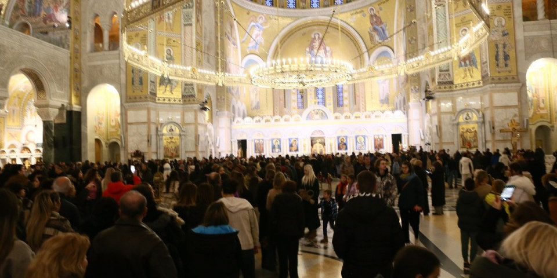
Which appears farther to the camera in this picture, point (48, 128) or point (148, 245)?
point (48, 128)

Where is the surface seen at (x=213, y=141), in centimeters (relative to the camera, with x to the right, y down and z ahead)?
(-452, 18, 2761)

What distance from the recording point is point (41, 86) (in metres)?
18.8

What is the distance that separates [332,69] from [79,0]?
14.5 m

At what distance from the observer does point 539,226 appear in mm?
1715

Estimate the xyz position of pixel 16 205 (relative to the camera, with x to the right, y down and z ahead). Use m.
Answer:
(-1.65, 0.42, 2.50)

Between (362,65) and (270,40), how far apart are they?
925 cm

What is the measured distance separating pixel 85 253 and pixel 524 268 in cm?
214

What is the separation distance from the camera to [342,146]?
30.5 m

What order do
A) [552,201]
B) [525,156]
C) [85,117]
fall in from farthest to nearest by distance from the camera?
[85,117]
[525,156]
[552,201]

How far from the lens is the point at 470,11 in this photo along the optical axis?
19.3 metres

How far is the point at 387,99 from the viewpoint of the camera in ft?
120

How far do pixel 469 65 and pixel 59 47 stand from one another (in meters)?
20.4

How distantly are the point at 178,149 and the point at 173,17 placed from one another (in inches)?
305

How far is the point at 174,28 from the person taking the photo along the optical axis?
75.4 ft

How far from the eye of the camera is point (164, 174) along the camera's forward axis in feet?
40.2

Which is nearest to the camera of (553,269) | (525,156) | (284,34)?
(553,269)

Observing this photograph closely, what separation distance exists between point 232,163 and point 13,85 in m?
17.1

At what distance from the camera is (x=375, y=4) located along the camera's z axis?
35.8 metres

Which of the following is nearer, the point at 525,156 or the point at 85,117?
the point at 525,156

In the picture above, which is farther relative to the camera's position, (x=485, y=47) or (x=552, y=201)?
(x=485, y=47)

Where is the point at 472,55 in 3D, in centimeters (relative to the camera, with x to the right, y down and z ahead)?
(965, -414, 1964)

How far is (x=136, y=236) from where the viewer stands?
271 cm
